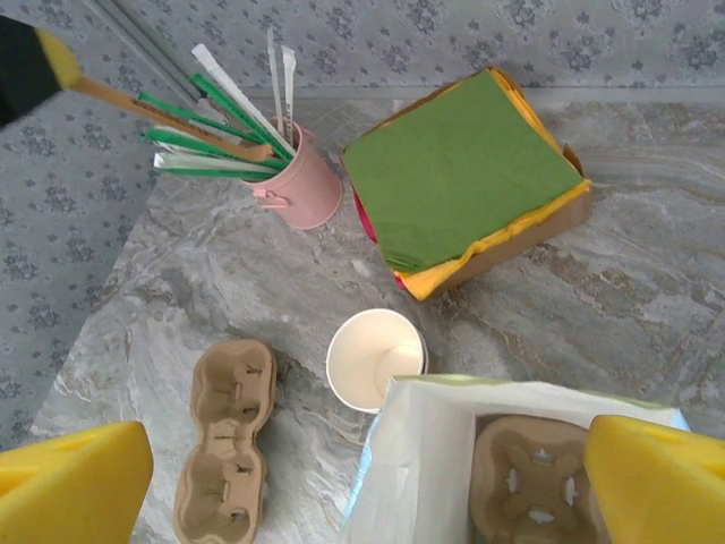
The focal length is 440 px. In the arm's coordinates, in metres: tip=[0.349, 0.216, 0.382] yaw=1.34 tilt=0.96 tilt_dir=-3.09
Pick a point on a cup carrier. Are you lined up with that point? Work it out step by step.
Cup carrier: at (527, 477)
Spot straight below the gripper: (519, 479)
Error right in the picture: about 0.007 m
Error up in the picture: about 0.001 m
Picture right, in the arm's axes = (cos(yaw), sin(yaw)) = (cos(1.34), sin(1.34)) = (0.229, 0.973)
Picture up, in the arm's axes = (-sin(yaw), cos(yaw)) = (-0.973, 0.229)
Move = error right * picture right + error up * picture up = 0.007 * (0.229, 0.973) + 0.001 * (-0.973, 0.229) = (0.001, 0.007) m
New position = tip + move = (0.349, 0.216) + (0.001, 0.007) = (0.350, 0.223) m
Distance to move = sqrt(0.001^2 + 0.007^2) = 0.007 m
Lined up (within 0.02 m)? 0.007 < 0.02, so yes
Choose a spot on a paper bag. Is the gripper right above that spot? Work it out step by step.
Paper bag: at (414, 455)
Spot straight below the gripper: (519, 479)
Error right in the picture: about -0.036 m
Error up in the picture: about 0.009 m
Picture right, in the arm's axes = (cos(yaw), sin(yaw)) = (cos(1.34), sin(1.34)) = (0.229, 0.973)
Picture up, in the arm's axes = (-sin(yaw), cos(yaw)) = (-0.973, 0.229)
Move = error right * picture right + error up * picture up = -0.036 * (0.229, 0.973) + 0.009 * (-0.973, 0.229) = (-0.017, -0.033) m
New position = tip + move = (0.349, 0.216) + (-0.017, -0.033) = (0.332, 0.183) m
Distance to move = sqrt((-0.017)^2 + (-0.033)^2) = 0.037 m
Lined up (within 0.02 m)? 0.037 >= 0.02, so no
